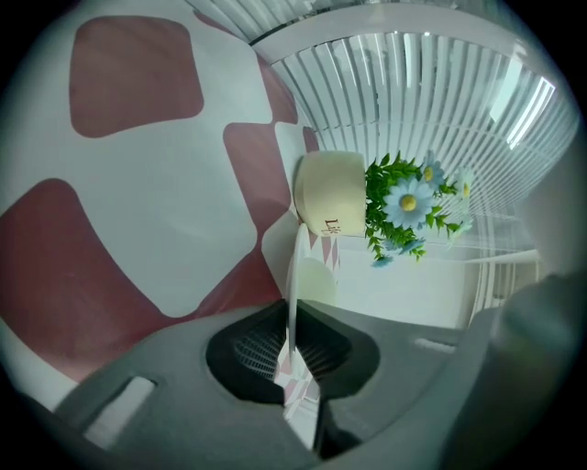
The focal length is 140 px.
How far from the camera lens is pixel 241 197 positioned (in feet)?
0.285

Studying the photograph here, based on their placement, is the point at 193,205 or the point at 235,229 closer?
the point at 193,205

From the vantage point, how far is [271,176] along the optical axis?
0.111 meters

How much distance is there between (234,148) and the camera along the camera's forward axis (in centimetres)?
7.7

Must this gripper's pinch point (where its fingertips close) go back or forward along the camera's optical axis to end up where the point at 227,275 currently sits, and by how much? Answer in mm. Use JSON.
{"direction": "back", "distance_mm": 31}

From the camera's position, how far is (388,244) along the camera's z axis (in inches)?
6.10

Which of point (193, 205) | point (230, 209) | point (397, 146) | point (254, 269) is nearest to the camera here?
point (193, 205)

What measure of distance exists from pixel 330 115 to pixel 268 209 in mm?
227

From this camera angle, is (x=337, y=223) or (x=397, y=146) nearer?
(x=337, y=223)

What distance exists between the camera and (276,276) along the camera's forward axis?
0.412ft

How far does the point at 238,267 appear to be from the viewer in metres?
0.088

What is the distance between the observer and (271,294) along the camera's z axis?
118mm

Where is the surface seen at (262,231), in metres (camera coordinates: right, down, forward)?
(-0.023, -0.003, 0.107)

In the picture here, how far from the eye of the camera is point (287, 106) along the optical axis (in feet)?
0.409

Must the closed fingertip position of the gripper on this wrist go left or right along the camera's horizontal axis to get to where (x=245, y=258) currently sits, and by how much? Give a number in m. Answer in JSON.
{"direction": "left", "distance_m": 0.040}

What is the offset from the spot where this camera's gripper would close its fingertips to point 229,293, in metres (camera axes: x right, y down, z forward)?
(-0.048, -0.016, -0.030)

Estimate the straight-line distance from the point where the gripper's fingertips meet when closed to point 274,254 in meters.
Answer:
0.044

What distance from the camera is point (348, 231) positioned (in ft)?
0.544

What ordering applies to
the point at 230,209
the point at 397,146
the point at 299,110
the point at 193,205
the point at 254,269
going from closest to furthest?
the point at 193,205 < the point at 230,209 < the point at 254,269 < the point at 299,110 < the point at 397,146

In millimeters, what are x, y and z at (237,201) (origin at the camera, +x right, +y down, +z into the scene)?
(-35, -22, 84)

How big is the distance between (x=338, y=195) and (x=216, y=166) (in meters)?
0.109

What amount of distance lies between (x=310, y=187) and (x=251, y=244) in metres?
0.085

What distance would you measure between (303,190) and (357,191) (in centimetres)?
5.5

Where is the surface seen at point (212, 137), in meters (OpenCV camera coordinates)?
(-0.045, -0.056, 0.063)

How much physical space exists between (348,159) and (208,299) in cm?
17.1

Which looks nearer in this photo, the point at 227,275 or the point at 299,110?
the point at 227,275
